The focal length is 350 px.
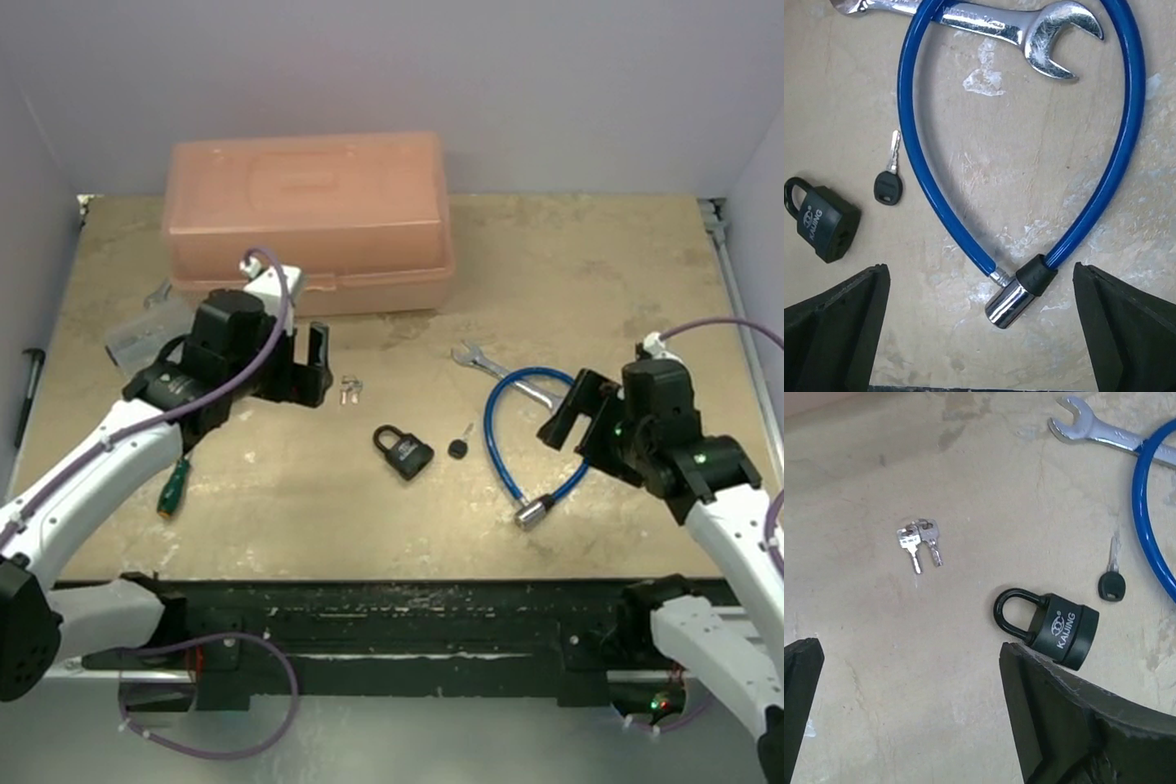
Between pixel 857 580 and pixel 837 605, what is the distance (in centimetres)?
2.6

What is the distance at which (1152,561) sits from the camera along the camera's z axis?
360mm

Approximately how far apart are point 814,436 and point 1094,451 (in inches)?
10.40

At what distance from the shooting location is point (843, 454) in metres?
0.29

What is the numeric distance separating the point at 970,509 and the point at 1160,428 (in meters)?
0.21

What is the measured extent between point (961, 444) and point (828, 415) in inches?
4.69

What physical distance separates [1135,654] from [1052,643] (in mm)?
107

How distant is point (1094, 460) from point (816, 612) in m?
0.30

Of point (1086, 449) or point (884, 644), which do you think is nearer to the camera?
point (884, 644)

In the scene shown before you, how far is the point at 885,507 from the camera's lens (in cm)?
29.6

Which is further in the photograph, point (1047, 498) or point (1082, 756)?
point (1047, 498)

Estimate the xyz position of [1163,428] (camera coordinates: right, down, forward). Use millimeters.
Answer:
(177, -156, 372)

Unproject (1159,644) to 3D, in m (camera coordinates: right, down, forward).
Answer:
(0.175, 0.057, 0.375)

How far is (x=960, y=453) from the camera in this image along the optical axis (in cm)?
32.1

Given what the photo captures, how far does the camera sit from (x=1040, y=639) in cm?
30.8

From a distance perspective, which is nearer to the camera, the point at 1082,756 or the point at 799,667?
the point at 1082,756

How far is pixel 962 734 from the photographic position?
0.31 m

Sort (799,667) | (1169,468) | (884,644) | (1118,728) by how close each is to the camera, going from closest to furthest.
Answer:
(1118,728)
(799,667)
(884,644)
(1169,468)

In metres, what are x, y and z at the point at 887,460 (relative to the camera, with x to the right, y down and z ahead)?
(-0.081, -0.112, 0.299)

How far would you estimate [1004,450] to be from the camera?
0.34m

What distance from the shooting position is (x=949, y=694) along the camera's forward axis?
304mm

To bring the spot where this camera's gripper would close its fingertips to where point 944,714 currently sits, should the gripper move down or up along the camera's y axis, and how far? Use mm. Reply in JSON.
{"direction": "down", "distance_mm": 85}

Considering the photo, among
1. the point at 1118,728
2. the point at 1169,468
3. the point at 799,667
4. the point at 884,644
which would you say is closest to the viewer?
the point at 1118,728

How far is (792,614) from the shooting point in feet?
0.87

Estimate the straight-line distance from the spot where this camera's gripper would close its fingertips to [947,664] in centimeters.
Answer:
16.5

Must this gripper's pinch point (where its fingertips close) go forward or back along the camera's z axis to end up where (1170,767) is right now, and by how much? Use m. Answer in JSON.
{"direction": "back", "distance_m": 0.092}

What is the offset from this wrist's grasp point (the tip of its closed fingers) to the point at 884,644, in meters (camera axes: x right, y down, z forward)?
(-0.052, 0.022, 0.143)
